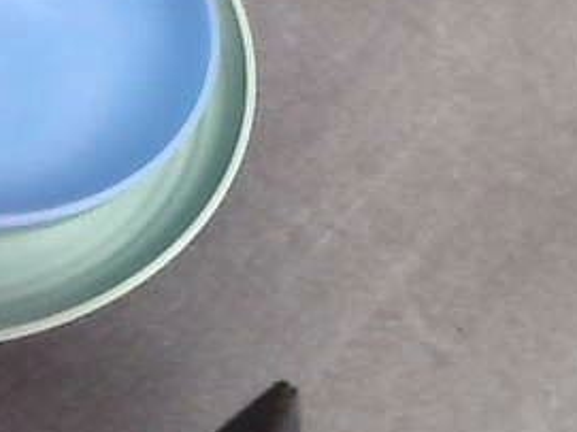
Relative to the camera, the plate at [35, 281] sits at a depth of 315 millimeters.
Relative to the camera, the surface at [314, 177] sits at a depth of 392 millimeters.
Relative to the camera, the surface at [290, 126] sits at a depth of 397 millimeters.
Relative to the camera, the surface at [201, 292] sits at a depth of 363 millimeters.
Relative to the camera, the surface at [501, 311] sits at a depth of 385 millimeters.
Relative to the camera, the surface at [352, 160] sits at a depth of 398 millimeters.
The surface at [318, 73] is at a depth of 410 millimeters.
